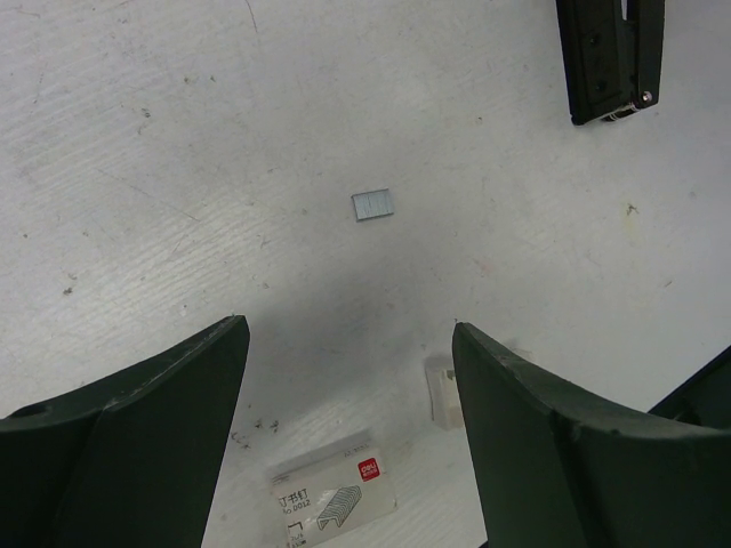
<question>Can you estimate how far the spot at (444, 364) is from the spot at (592, 196)?
1: 6cm
2: 3cm
3: 1cm
4: 13cm</question>
<answer>4</answer>
<question>Can you estimate how far the spot at (307, 301) is from the spot at (474, 516)?
1: 62cm
2: 7cm
3: 30cm
4: 14cm</question>
<answer>4</answer>
<question>Can you estimate how far the spot at (730, 111) is from the spot at (97, 478)?
1: 37cm
2: 79cm</question>
<answer>1</answer>
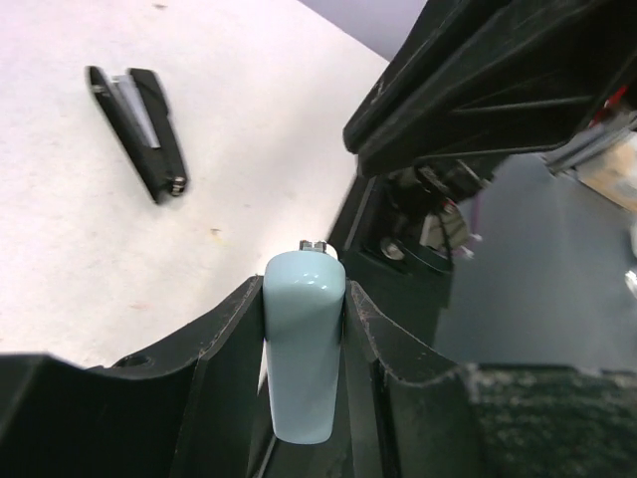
<question>Can you estimate how far the spot at (178, 96) is from the spot at (228, 388)?
1: 42cm
2: 26cm</question>
<answer>1</answer>
<question>Can you estimate how far the spot at (491, 336) is from the spot at (79, 42)?
1: 17cm
2: 31cm
3: 57cm</question>
<answer>3</answer>
<question>Can you estimate how far the spot at (488, 393) is from the spot at (86, 44)?
1: 13cm
2: 52cm
3: 33cm
4: 20cm</question>
<answer>2</answer>
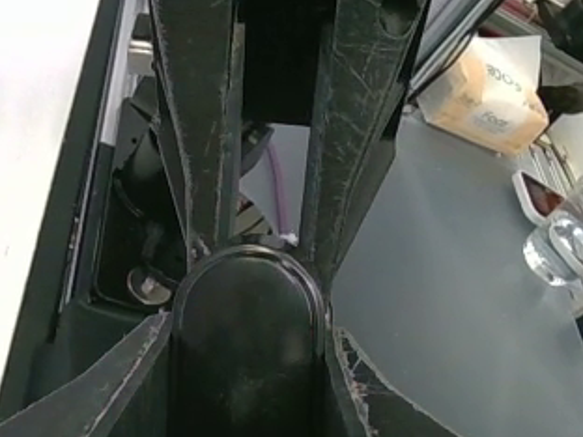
<question>Can you estimate how far the spot at (14, 337) is from the spot at (30, 275)?
1: 4cm
2: 3cm
3: 7cm</question>
<answer>1</answer>
<question>Can you estimate how far the spot at (479, 90) is from the spot at (98, 103)?
1: 65cm
2: 43cm</question>
<answer>2</answer>
<question>Can you estimate how far the spot at (122, 281) is from the spot at (101, 215)?
1: 3cm
2: 12cm
3: 6cm
4: 26cm</question>
<answer>3</answer>
